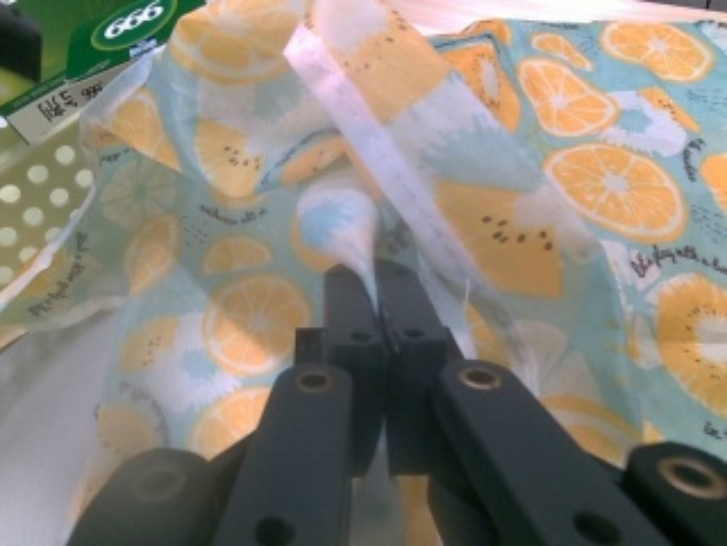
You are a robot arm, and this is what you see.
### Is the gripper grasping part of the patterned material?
Yes, the gripper is grasping part of the patterned material.

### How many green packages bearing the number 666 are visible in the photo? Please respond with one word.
One

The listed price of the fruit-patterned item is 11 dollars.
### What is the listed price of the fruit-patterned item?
The listed price of the fruit-patterned item is 11 dollars.

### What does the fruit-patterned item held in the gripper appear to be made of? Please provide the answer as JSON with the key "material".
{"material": "fabric"}

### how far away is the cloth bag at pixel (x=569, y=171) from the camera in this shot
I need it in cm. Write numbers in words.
twenty-two centimetres

